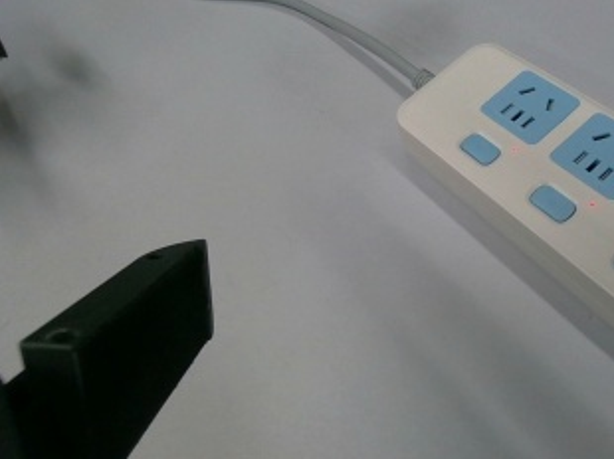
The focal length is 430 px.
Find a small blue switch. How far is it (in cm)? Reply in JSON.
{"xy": [555, 204], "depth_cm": 18.0}
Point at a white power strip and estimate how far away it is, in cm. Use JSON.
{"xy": [583, 186], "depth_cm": 18.0}
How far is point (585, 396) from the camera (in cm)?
17.0
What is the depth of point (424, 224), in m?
0.22
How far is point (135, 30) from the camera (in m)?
0.36
